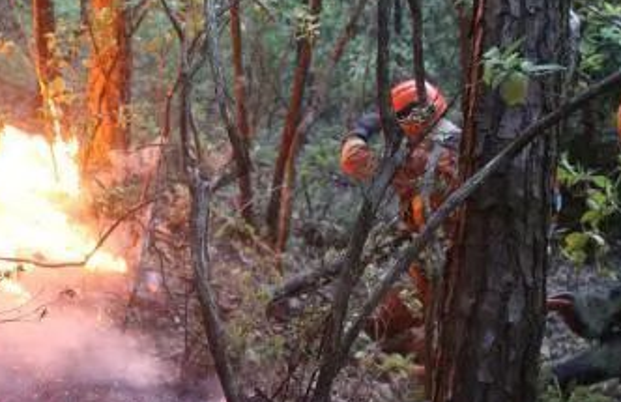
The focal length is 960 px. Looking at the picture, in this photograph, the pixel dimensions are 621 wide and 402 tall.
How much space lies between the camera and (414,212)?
5.73m

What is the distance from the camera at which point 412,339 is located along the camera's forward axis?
6.92 m

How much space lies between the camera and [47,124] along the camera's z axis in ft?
28.4

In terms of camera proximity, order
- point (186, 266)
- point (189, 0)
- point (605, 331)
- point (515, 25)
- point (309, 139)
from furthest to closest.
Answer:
point (309, 139) → point (186, 266) → point (189, 0) → point (605, 331) → point (515, 25)

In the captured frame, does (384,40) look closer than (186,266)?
Yes

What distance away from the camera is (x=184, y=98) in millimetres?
4154

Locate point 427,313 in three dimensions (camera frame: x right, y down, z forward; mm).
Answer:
(540, 517, 4473)

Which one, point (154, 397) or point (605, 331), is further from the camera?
point (154, 397)

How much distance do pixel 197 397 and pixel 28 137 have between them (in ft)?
13.1

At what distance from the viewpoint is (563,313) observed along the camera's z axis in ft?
15.0

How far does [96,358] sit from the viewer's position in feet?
23.7

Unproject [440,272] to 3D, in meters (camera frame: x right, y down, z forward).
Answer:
(0.56, 0.30, 4.15)

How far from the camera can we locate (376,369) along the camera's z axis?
5.94m

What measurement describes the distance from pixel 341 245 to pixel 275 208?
82 cm

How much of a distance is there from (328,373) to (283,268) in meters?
4.52

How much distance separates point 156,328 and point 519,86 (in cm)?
512

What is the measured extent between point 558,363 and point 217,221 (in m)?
4.76

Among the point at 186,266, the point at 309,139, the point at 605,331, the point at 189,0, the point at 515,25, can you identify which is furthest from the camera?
the point at 309,139

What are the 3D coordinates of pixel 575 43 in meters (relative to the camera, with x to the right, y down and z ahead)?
(1.01, -0.60, 3.64)

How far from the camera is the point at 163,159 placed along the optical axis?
22.0 feet

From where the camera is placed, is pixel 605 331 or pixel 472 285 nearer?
pixel 472 285

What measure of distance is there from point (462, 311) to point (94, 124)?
5.68m

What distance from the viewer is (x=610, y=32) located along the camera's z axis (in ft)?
22.3
